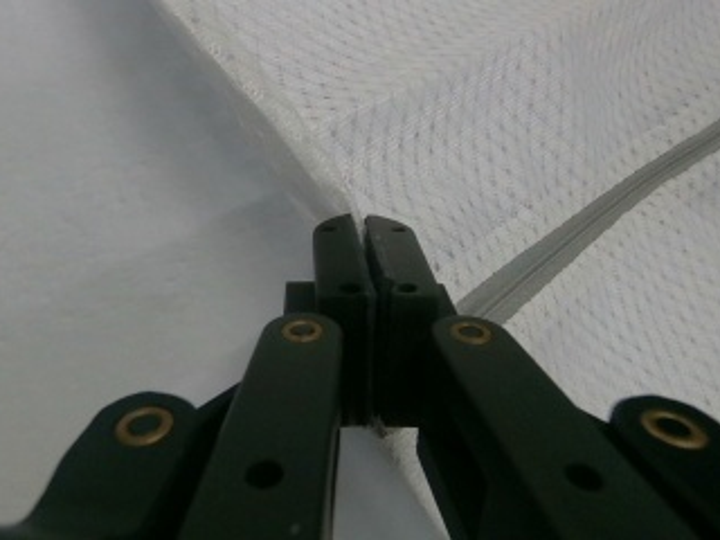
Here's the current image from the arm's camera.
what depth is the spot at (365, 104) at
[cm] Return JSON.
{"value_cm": 15.9}

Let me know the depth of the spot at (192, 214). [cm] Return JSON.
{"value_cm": 12.7}

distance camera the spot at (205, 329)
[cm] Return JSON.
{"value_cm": 11.9}

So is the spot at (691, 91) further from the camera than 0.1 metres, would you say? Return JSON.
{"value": true}

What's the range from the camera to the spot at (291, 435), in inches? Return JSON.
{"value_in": 2.2}

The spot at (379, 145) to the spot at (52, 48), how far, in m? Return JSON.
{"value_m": 0.095}

